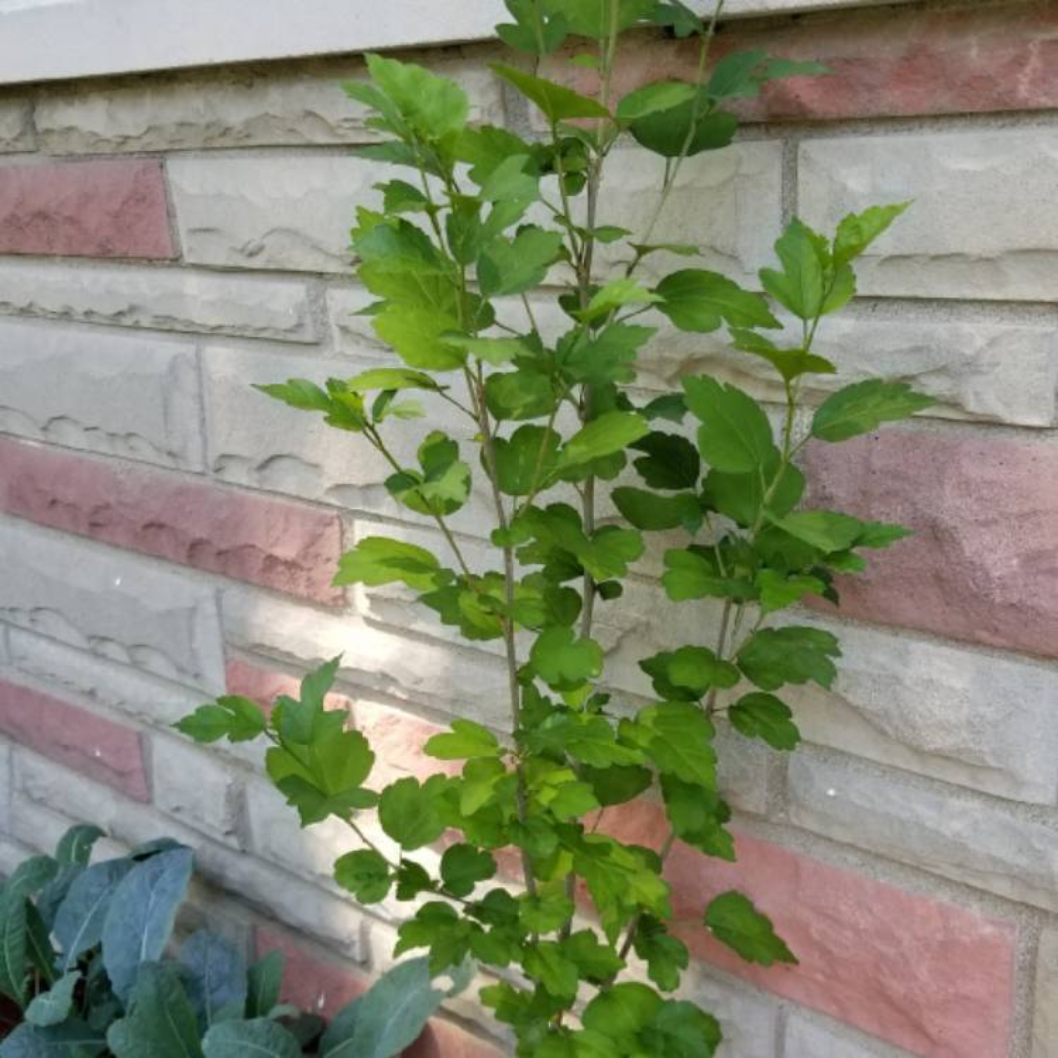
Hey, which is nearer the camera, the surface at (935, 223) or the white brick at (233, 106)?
The surface at (935, 223).

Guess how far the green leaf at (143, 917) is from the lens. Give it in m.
Roughly 1.812 m from the viewpoint.

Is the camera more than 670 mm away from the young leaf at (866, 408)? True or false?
True

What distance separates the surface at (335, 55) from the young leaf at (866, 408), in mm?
approx 545 mm

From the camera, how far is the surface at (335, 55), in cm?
The surface at (335, 55) sits about 158.3 cm away.

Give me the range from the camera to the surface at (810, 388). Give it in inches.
That's 55.2 in.

